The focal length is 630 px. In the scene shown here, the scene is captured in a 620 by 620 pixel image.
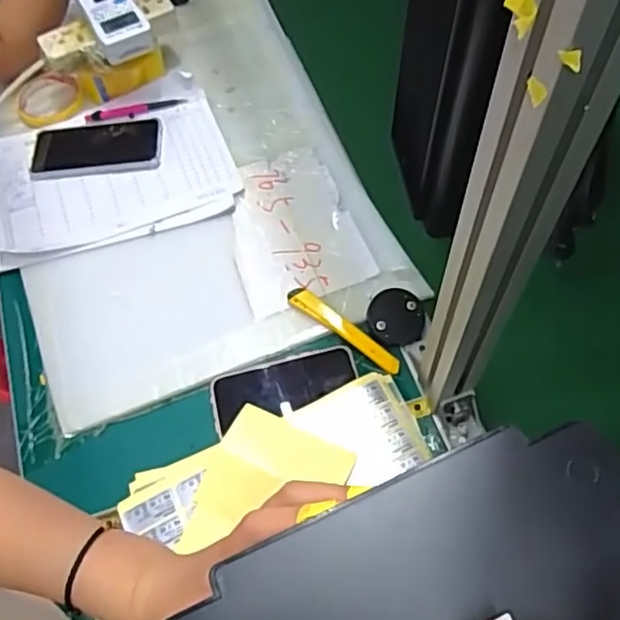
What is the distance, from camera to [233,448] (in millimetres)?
609

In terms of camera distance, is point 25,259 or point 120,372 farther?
point 25,259

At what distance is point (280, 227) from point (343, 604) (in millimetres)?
543

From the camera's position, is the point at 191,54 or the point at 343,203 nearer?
the point at 343,203

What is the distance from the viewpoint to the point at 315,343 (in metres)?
0.660

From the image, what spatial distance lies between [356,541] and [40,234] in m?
0.635

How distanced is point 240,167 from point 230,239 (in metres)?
0.106

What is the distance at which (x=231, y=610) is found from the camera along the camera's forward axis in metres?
0.231

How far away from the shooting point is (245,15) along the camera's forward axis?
91.5 centimetres

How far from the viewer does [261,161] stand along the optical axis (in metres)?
0.783

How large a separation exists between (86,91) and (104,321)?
35.1 centimetres

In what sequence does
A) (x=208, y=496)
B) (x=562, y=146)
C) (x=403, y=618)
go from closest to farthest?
(x=403, y=618), (x=562, y=146), (x=208, y=496)

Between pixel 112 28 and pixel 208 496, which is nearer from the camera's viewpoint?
pixel 208 496

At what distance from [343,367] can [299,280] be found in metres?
0.116

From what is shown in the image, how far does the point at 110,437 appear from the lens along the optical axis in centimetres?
63.8

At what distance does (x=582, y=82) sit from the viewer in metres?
0.272

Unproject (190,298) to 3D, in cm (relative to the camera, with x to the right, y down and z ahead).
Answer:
(-13.2, -1.2, 70.5)

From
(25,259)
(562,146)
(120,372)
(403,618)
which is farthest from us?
(25,259)

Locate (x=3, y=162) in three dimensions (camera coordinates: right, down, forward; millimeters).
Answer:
(-393, -189, 821)

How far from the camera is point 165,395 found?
0.645 meters

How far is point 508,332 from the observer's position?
2.026 feet

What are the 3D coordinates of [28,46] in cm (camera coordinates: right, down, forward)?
(-37.1, -34.7, 84.5)

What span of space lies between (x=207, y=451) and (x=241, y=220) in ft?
0.902
